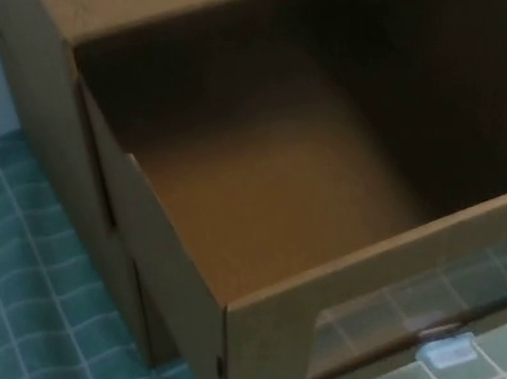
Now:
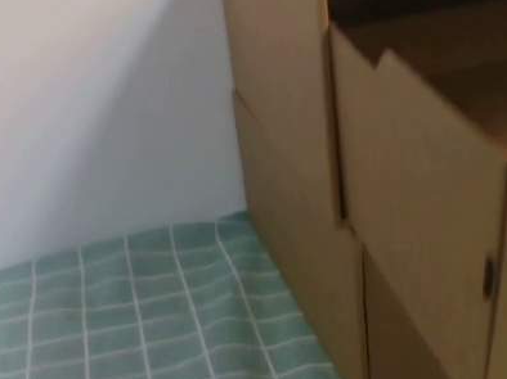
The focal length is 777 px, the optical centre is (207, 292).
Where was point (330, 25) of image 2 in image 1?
[80, 77]
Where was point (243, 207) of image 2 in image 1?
[17, 126]
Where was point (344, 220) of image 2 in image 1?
[114, 227]
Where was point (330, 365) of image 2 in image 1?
[116, 313]
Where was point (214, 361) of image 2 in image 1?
[12, 322]
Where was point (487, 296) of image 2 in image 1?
[220, 377]
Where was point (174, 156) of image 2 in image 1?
out of view
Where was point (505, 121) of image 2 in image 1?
[247, 103]
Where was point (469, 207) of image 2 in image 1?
[203, 318]
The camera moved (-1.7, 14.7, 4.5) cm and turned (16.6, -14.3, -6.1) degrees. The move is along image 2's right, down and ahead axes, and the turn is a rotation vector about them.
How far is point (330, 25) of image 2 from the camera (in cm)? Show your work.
In image 1: (80, 77)
Lens distortion: small
With the camera's turn undone = (80, 77) rotated by (-16.6, 14.3, 6.1) degrees = (288, 307)
Parallax in y = 307 - 25 = 282 px
Pixels from centre = 307 - 292 = 15 px
Depth = (focal length * move down - pixels from centre * move ahead) / parallax = (777 * 14.7 - 15 * 4.5) / 282 = (11421.9 - 67.5) / 282 = 11354.4 / 282 = 40.3 cm
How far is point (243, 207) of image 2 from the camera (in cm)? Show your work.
In image 1: (17, 126)
Lens distortion: small
With the camera's turn undone = (17, 126) rotated by (-16.6, 14.3, 6.1) degrees = (223, 348)
Parallax in y = 348 - 207 = 141 px
Pixels from centre = 348 - 292 = 56 px
Depth = (focal length * move down - pixels from centre * move ahead) / parallax = (777 * 14.7 - 56 * 4.5) / 141 = (11421.9 - 252) / 141 = 11169.9 / 141 = 79.2 cm
